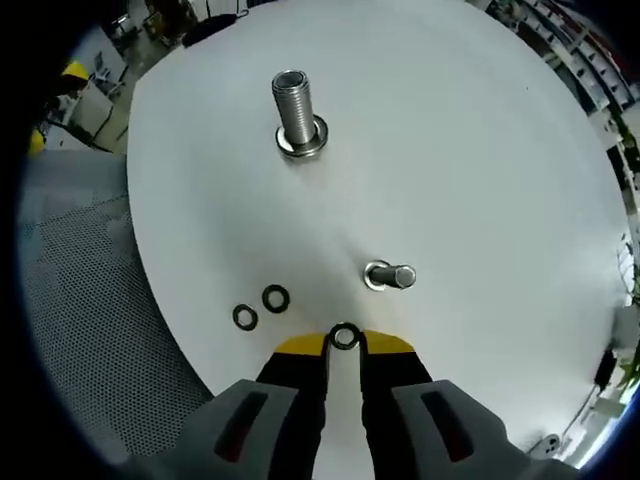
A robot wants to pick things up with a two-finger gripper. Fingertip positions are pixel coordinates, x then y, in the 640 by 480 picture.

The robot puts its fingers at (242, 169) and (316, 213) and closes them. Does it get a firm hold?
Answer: No

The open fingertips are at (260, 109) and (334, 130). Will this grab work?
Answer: Yes

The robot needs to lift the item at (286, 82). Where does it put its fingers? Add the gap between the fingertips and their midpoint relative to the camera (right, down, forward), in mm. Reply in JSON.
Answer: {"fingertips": [[264, 125], [330, 110]], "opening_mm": 41, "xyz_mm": [-23, -74, 110]}

